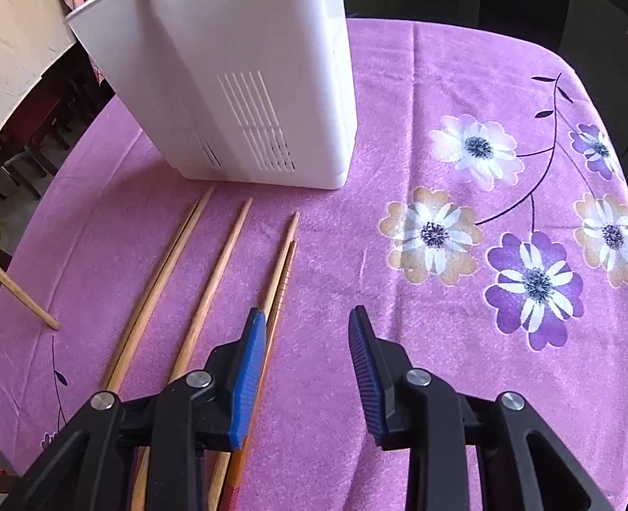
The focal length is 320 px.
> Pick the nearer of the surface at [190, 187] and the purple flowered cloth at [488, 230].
The purple flowered cloth at [488, 230]
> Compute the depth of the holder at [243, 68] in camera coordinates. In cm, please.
12.4 centimetres
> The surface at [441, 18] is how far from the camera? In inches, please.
51.1 inches
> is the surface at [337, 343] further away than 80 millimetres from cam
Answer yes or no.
Yes
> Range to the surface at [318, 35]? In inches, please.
4.2 inches
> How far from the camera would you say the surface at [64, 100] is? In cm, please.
124.0 centimetres
